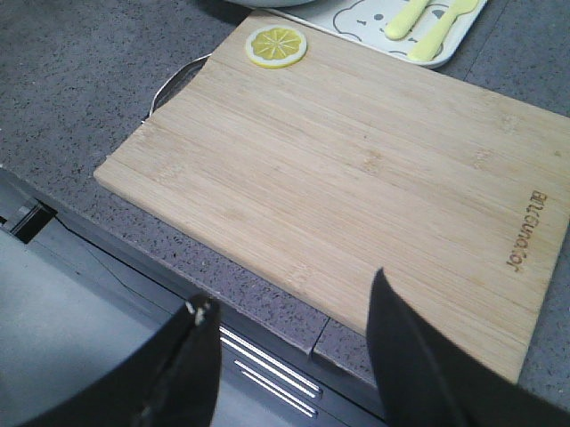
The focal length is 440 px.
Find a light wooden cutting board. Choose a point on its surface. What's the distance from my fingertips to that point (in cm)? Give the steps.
Where the fingertips would meet: pixel (293, 323), depth: about 11.7 cm
Light wooden cutting board: pixel (341, 165), depth: about 34.5 cm
Forward = object depth - fingertip depth = 34.5 - 11.7 = 22.8 cm
Right of the fingertips: about 4.4 cm
Down from the fingertips: about -6.2 cm
Straight-line distance = sqrt(forward^2 + right^2 + down^2) = sqrt(22.8^2 + 4.4^2 + (-6.2)^2) = 24.0 cm
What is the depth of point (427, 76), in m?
0.390
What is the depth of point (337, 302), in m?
0.289
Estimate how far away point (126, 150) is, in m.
0.361
